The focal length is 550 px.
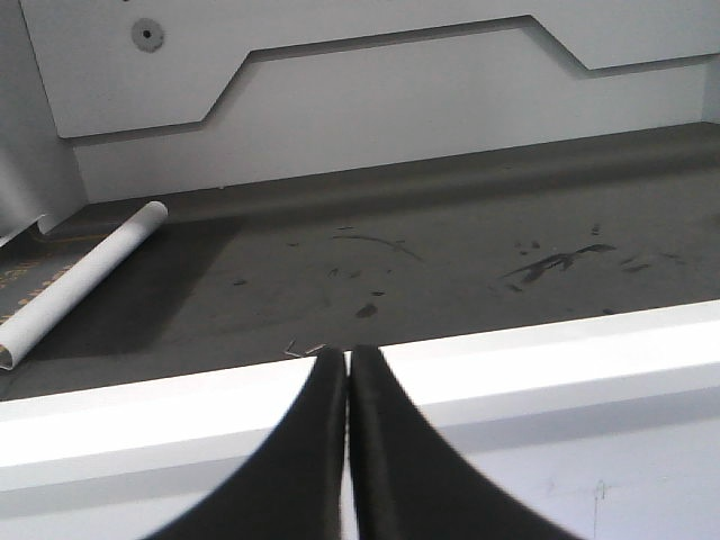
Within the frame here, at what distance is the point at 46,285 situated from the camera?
66.2 centimetres

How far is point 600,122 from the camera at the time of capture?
1108 millimetres

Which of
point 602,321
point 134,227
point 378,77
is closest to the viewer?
point 602,321

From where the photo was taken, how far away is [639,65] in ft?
3.51

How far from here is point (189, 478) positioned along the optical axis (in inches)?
14.25

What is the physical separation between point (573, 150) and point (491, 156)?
0.14 m

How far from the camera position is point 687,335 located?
1.216ft

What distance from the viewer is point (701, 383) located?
14.08 inches

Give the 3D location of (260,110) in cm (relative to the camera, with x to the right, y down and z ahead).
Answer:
(-16.2, -25.2, 105.0)

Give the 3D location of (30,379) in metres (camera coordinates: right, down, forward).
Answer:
(-0.257, 0.110, 0.456)

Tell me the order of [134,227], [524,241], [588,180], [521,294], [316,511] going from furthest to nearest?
1. [588,180]
2. [134,227]
3. [524,241]
4. [521,294]
5. [316,511]

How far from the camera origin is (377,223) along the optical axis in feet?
2.45

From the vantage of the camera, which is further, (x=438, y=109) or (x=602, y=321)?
(x=438, y=109)

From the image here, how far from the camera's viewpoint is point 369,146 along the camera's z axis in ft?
3.58

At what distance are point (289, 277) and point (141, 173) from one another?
609 millimetres

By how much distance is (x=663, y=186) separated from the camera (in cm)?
74.0

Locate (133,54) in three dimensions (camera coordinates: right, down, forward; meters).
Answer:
(-0.374, -0.334, 0.983)

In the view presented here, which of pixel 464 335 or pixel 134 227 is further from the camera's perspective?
pixel 134 227

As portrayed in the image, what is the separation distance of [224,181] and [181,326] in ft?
2.04

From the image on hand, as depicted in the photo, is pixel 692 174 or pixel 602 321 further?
pixel 692 174

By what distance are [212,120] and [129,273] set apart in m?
0.46

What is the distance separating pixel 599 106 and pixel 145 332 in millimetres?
962
